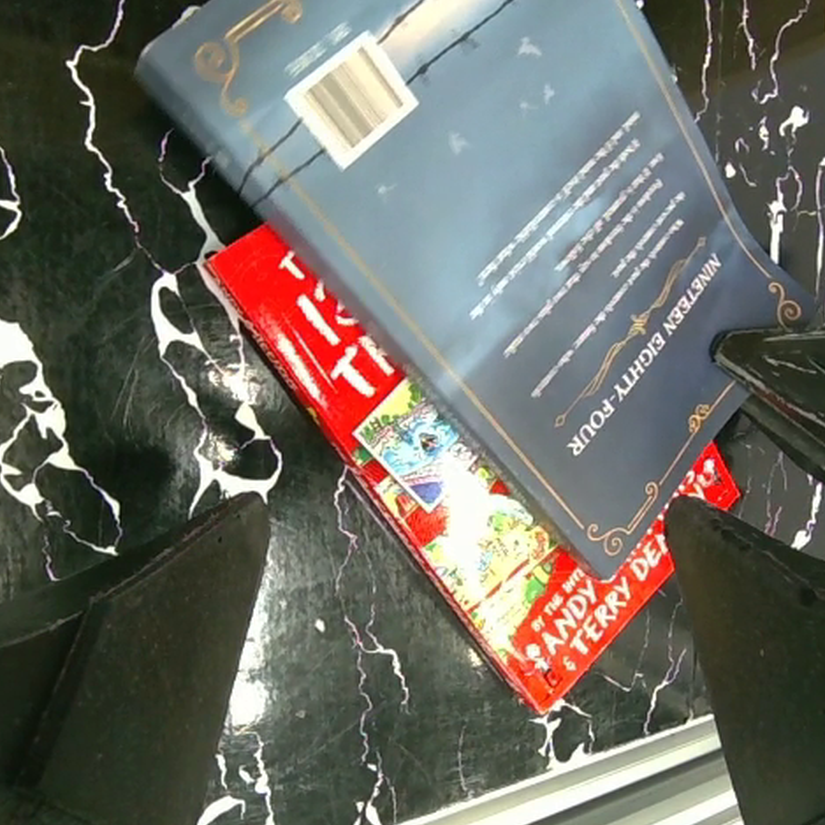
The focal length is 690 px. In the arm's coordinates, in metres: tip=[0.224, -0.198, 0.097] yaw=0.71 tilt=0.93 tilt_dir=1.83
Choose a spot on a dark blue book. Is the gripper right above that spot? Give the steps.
Dark blue book: pixel (488, 167)
Going straight down, the gripper lands at: (346, 470)
Error right in the picture ~ 0.034 m
Error up in the picture ~ 0.093 m
Picture right, in the arm's axes = (cos(yaw), sin(yaw)) = (cos(0.71), sin(0.71)) = (0.758, 0.652)
Picture up, in the arm's axes = (-sin(yaw), cos(yaw)) = (-0.652, 0.758)
Move = error right * picture right + error up * picture up = 0.034 * (0.758, 0.652) + 0.093 * (-0.652, 0.758) = (-0.035, 0.093) m
Goal = tip + move = (0.224, -0.198) + (-0.035, 0.093) = (0.189, -0.105) m
Distance to move = sqrt((-0.035)**2 + 0.093**2) = 0.099 m
Lined up (within 0.02 m)? 0.099 >= 0.02, so no
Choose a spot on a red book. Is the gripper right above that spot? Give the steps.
Red book: pixel (539, 616)
Going straight down, the gripper lands at: (346, 470)
Error right in the picture ~ 0.072 m
Error up in the picture ~ -0.058 m
Picture right, in the arm's axes = (cos(yaw), sin(yaw)) = (cos(0.71), sin(0.71)) = (0.758, 0.652)
Picture up, in the arm's axes = (-sin(yaw), cos(yaw)) = (-0.652, 0.758)
Move = error right * picture right + error up * picture up = 0.072 * (0.758, 0.652) + (-0.058) * (-0.652, 0.758) = (0.092, 0.003) m
Goal = tip + move = (0.224, -0.198) + (0.092, 0.003) = (0.316, -0.195) m
Distance to move = sqrt(0.092**2 + 0.003**2) = 0.092 m
Lined up (within 0.02 m)? 0.092 >= 0.02, so no
